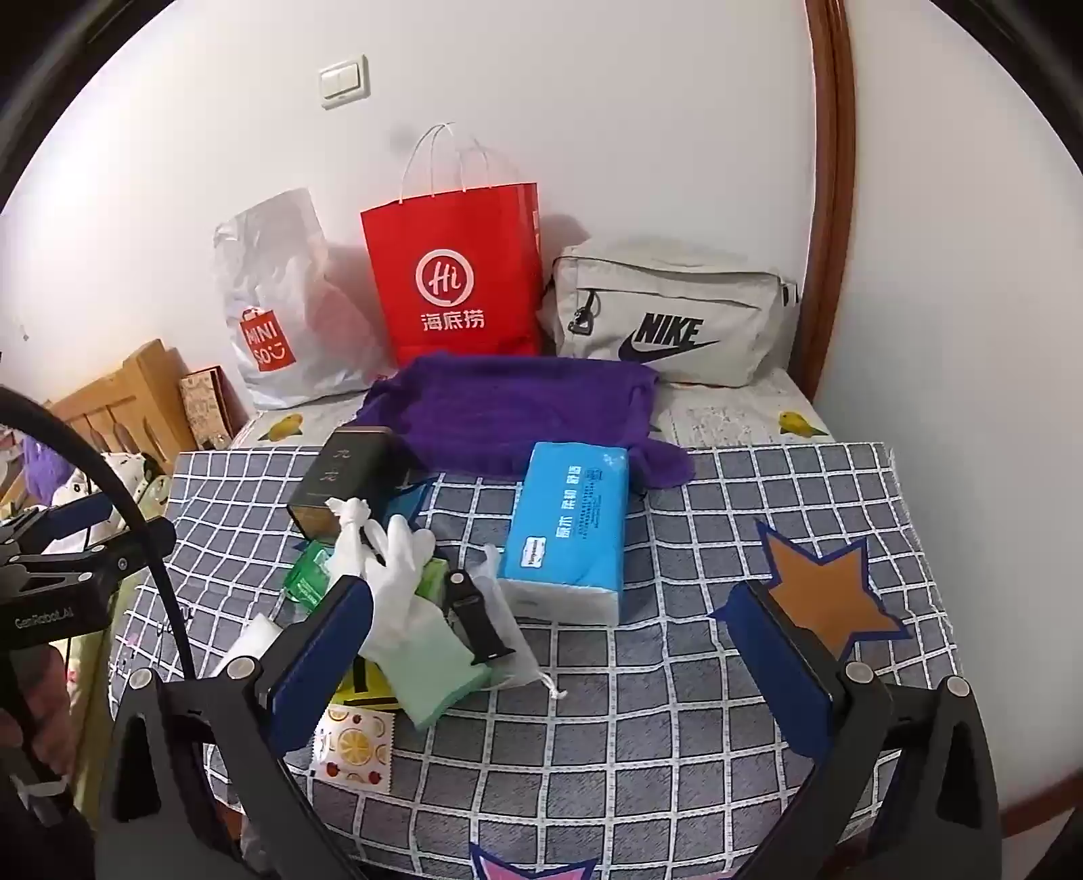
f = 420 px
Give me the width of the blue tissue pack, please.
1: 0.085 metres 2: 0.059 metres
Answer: 1
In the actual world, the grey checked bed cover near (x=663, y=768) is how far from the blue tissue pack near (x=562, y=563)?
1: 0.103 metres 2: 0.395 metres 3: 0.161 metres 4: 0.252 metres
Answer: 3
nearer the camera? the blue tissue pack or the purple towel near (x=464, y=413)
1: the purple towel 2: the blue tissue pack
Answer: 2
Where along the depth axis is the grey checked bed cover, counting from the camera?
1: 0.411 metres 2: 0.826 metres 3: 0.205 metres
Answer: 3
